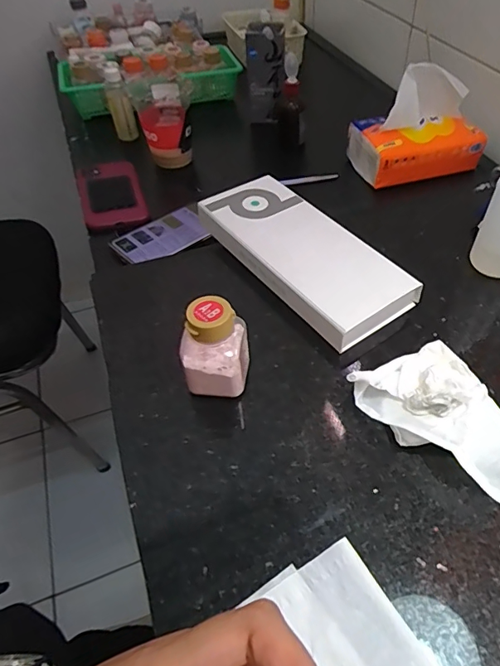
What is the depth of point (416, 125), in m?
0.601
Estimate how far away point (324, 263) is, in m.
0.414
